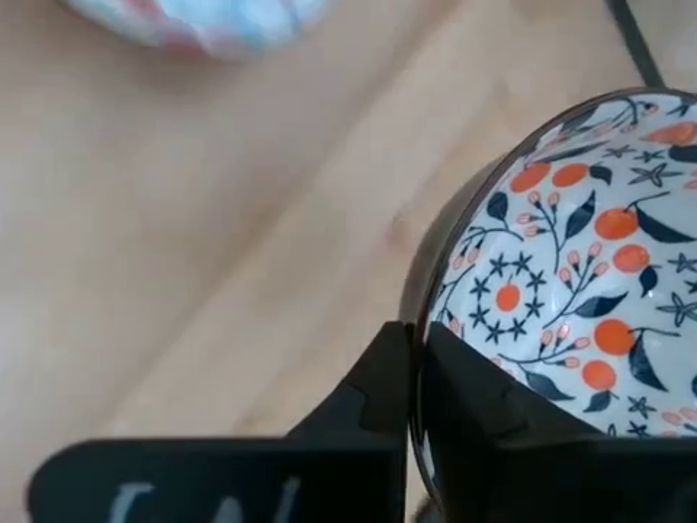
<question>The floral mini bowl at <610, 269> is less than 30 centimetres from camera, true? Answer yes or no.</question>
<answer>yes</answer>
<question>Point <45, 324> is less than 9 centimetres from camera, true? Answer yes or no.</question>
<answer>no</answer>
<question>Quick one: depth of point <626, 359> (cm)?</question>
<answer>About 14.6 centimetres.</answer>
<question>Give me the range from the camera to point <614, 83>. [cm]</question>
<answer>Looks like 30.2 centimetres.</answer>
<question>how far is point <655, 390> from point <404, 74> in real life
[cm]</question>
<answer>Estimated: 17.5 centimetres.</answer>
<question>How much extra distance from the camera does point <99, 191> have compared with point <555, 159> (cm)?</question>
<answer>Something like 5.4 centimetres.</answer>
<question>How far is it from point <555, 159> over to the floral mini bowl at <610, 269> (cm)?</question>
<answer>Looks like 4.3 centimetres.</answer>
